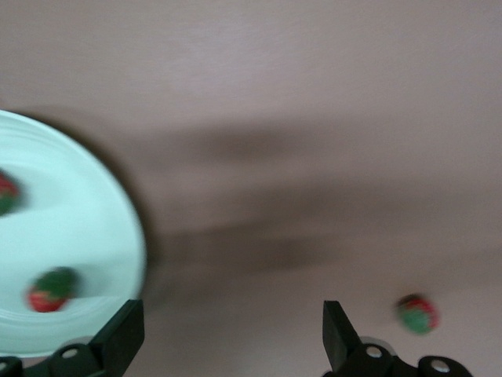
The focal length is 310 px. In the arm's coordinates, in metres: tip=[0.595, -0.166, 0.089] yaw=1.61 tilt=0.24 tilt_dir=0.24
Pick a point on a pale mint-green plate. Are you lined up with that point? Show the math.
Pale mint-green plate: pixel (75, 220)
Where the gripper would land: (235, 230)
Error right in the picture ≈ -0.125 m
Error up in the picture ≈ 0.016 m
Picture right, in the arm's axes = (cos(yaw), sin(yaw)) = (cos(1.61), sin(1.61)) = (-0.039, 0.999)
Picture up, in the arm's axes = (-sin(yaw), cos(yaw)) = (-0.999, -0.039)
Move = error right · picture right + error up · picture up = -0.125 · (-0.039, 0.999) + 0.016 · (-0.999, -0.039) = (-0.011, -0.125) m
Goal = tip + move = (0.595, -0.166) + (-0.011, -0.125) = (0.584, -0.291) m
Length of the move = √((-0.011)² + (-0.125)²) = 0.125 m
Lined up (within 0.02 m)? 0.125 ≥ 0.02, so no
